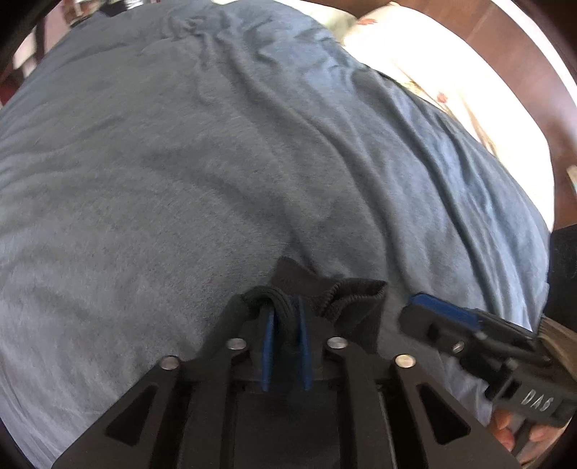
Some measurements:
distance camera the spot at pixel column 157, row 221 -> about 15.9cm
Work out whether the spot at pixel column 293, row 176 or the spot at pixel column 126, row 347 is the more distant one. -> the spot at pixel column 293, row 176
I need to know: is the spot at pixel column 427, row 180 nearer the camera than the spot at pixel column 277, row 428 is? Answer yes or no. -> no
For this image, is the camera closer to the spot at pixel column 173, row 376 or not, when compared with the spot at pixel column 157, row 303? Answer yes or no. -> yes
